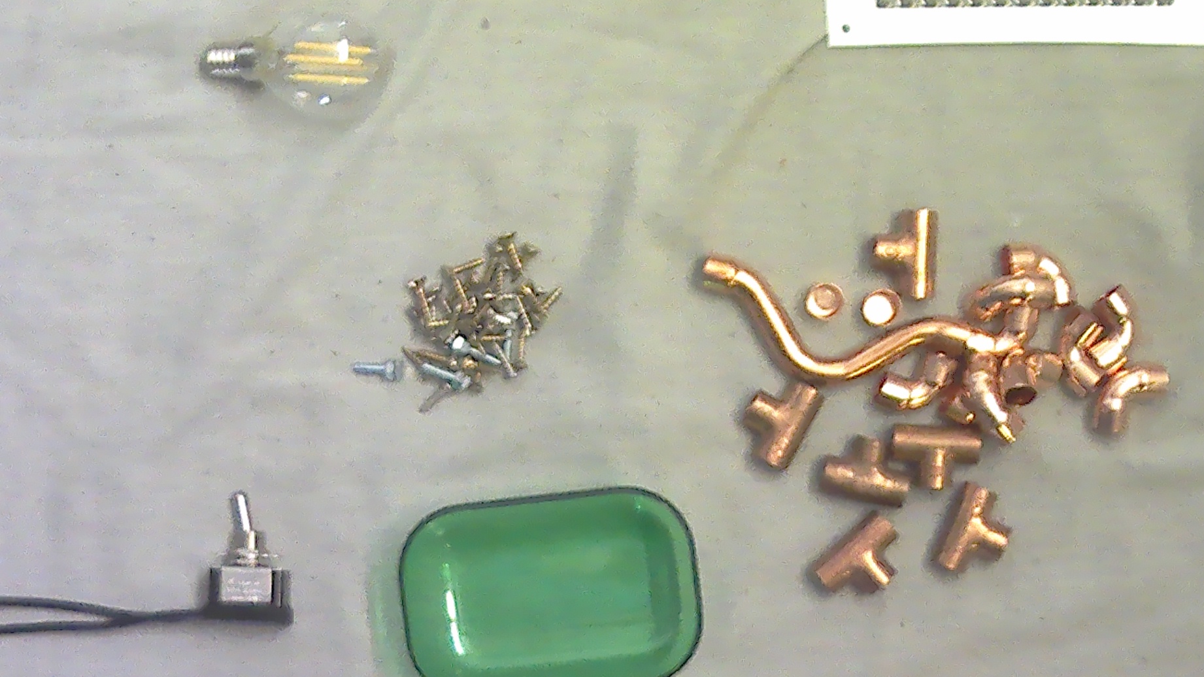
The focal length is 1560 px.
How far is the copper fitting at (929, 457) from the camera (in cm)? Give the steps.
Edge pixels: (888, 447), (982, 447)
Real span: about 3.9 cm
Span in the image = 982 - 888 = 94 px
Distance = focal length * real span / span in the image = 1560 * 3.9 / 94 = 64.7 cm
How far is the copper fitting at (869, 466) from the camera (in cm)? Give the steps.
Edge pixels: (817, 478), (909, 478)
Real span: about 3.8 cm
Span in the image = 909 - 817 = 92 px
Distance = focal length * real span / span in the image = 1560 * 3.8 / 92 = 64.4 cm
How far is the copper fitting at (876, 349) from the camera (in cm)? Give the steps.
Edge pixels: (700, 266), (996, 347)
Real span: about 12.7 cm
Span in the image = sqrt((996 - 700)^2 + (347 - 266)^2) = 307 px
Distance = focal length * real span / span in the image = 1560 * 12.7 / 307 = 64.5 cm
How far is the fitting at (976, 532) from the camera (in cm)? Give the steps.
Edge pixels: (988, 488), (952, 572)
Real span: about 3.7 cm
Span in the image = sqrt((988 - 952)^2 + (572 - 488)^2) = 91 px
Distance = focal length * real span / span in the image = 1560 * 3.7 / 91 = 63.4 cm
